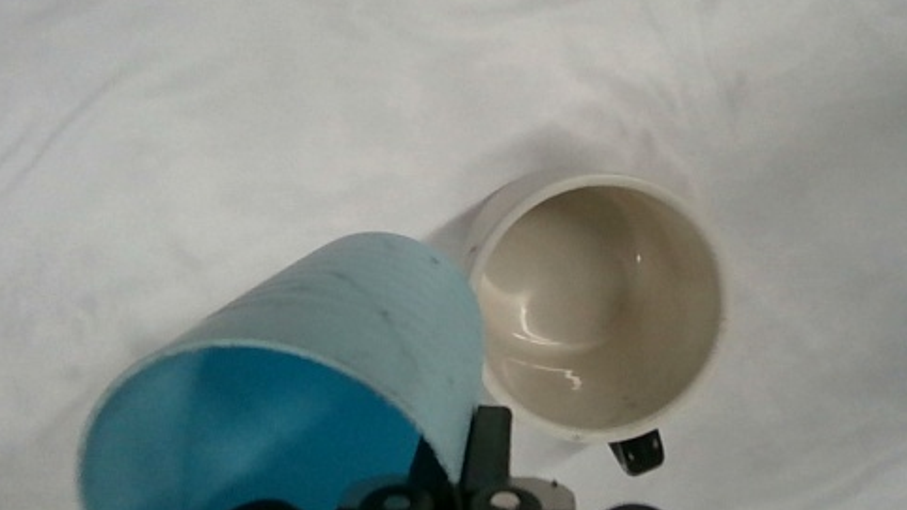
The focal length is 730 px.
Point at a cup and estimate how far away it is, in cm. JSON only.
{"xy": [593, 277], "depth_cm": 32.3}
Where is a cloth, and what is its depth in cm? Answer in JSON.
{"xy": [258, 4], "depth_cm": 29.5}
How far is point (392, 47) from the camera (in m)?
0.305
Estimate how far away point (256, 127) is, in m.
0.303
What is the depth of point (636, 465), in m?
0.284
